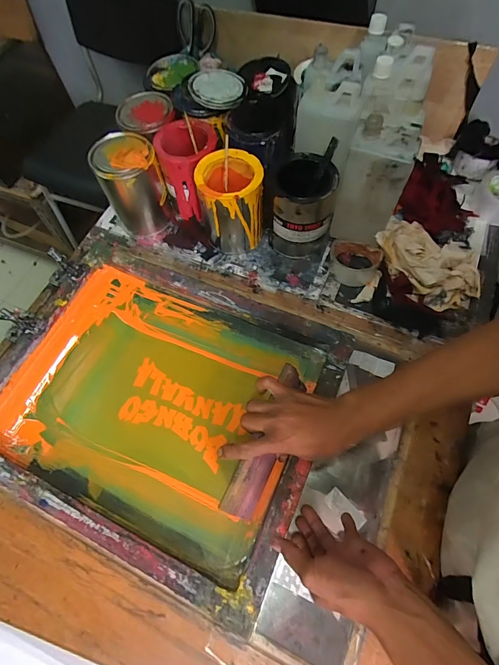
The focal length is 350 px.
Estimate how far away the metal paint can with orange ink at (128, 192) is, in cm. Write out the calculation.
Opposite edges: (108, 134), (162, 233)
Actual span ≈ 21.3 cm
Span in pixels = √((162 − 108)² + (233 − 134)²) = 113 px
Depth = focal length × actual span / span in pixels = 350 × 21.3 / 113 = 66.0 cm
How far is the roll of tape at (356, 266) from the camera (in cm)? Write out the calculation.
Opposite edges: (329, 260), (381, 260)
Actual span ≈ 9.3 cm
Span in pixels = 381 − 329 = 52 px
Depth = focal length × actual span / span in pixels = 350 × 9.3 / 52 = 62.6 cm
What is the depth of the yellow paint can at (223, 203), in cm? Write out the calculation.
Opposite edges: (228, 147), (228, 254)
Actual span ≈ 19.4 cm
Span in pixels = 254 − 147 = 107 px
Depth = focal length × actual span / span in pixels = 350 × 19.4 / 107 = 63.5 cm
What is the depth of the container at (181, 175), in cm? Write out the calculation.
Opposite edges: (201, 120), (181, 219)
Actual span ≈ 19.5 cm
Span in pixels = √((201 − 181)² + (219 − 120)²) = 101 px
Depth = focal length × actual span / span in pixels = 350 × 19.5 / 101 = 67.6 cm
